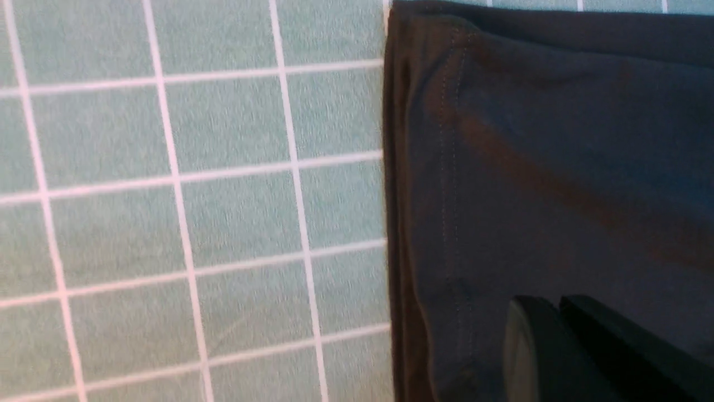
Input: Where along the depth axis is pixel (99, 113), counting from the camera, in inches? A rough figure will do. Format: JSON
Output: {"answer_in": 7}
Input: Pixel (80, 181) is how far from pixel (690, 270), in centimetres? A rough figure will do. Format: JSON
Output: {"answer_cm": 29}
